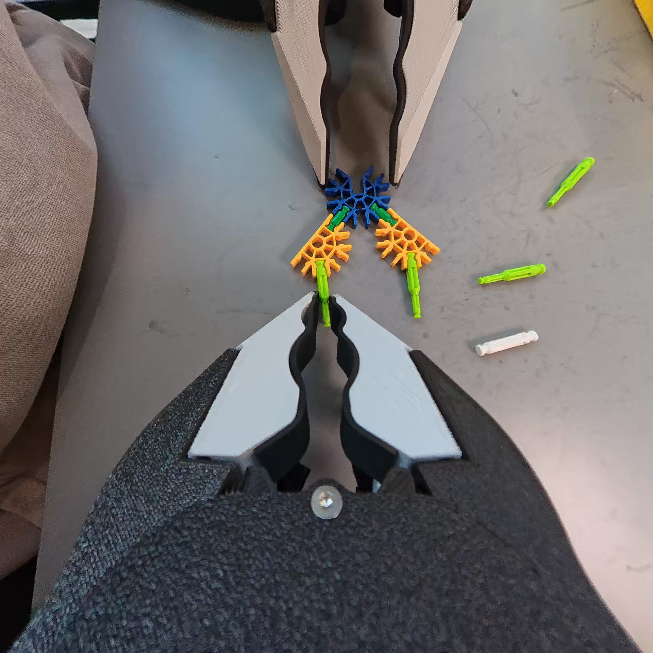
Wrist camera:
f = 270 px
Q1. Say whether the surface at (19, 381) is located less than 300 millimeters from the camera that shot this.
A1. yep

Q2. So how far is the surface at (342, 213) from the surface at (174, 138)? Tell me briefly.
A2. Looks like 112 millimeters.

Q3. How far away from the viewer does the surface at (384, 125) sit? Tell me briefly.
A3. Approximately 168 millimeters.

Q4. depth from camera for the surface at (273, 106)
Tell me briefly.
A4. It's roughly 168 millimeters from the lens.

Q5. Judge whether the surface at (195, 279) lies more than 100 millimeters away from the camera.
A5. yep

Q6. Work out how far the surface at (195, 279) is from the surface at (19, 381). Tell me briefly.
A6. Somewhere around 89 millimeters.

